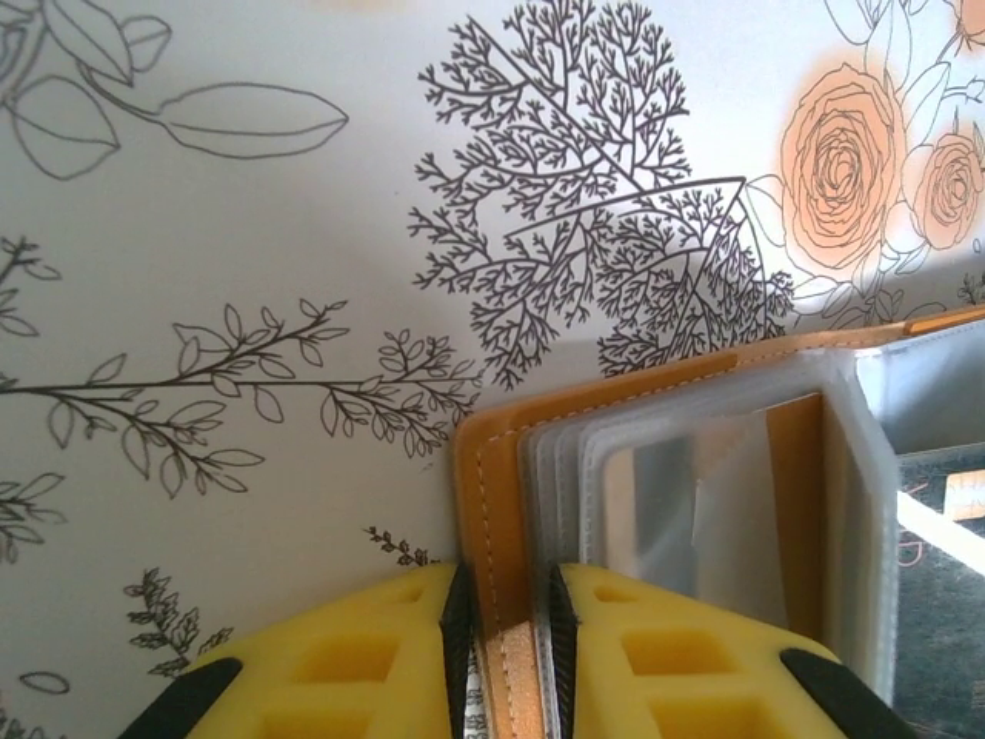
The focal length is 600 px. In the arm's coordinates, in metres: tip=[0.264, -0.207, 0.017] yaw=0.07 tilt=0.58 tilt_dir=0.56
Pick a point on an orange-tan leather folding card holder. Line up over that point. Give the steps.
Orange-tan leather folding card holder: at (614, 404)
Where the gripper would land: (509, 589)
Offset right in the picture ~ 0.022 m
Offset up in the picture ~ 0.028 m
Picture right, in the arm's axes = (cos(yaw), sin(yaw)) = (cos(0.07), sin(0.07)) = (0.998, 0.070)
Picture up, in the arm's axes = (-sin(yaw), cos(yaw)) = (-0.070, 0.998)
Move = offset right * picture right + offset up * picture up = 0.022 * (0.998, 0.070) + 0.028 * (-0.070, 0.998) = (0.020, 0.029) m
Target = tip + move = (0.264, -0.207) + (0.020, 0.029) = (0.284, -0.178) m
Distance to move = sqrt(0.020**2 + 0.029**2) = 0.035 m
Lined up before the move (within 0.02 m)? 0.035 >= 0.02, so no
